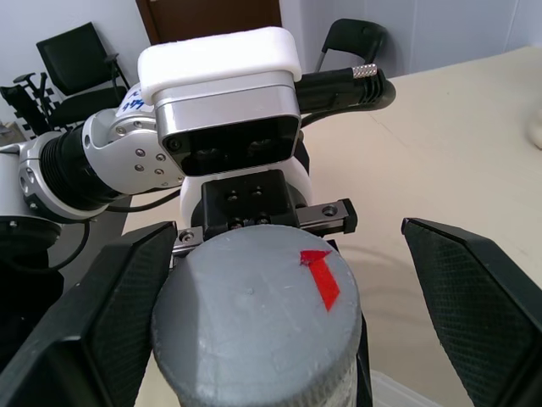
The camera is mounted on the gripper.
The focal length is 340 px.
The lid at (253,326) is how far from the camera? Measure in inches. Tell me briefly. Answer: In camera coordinates, the lid at (253,326) has a depth of 2.8 inches.
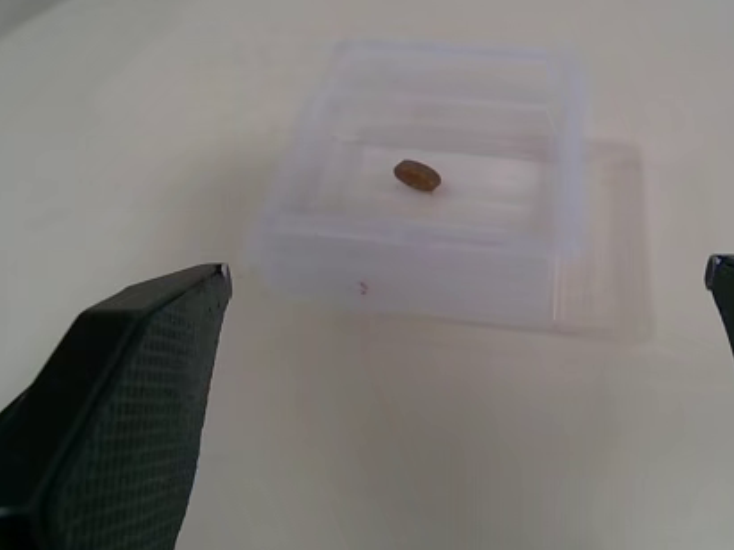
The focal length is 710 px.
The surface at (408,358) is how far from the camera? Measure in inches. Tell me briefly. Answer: In camera coordinates, the surface at (408,358) has a depth of 8.0 inches.
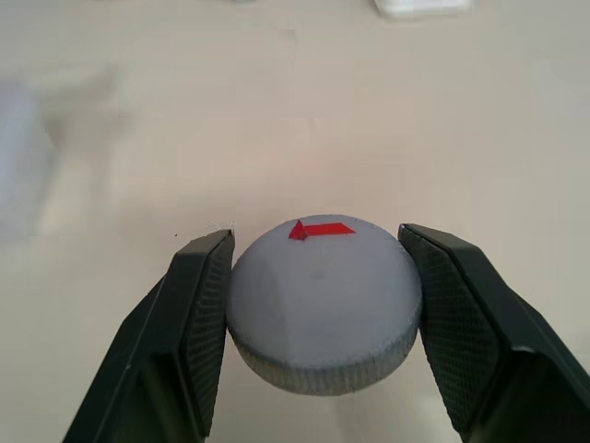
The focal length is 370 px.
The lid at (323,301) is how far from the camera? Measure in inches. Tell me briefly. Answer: In camera coordinates, the lid at (323,301) has a depth of 3.0 inches.
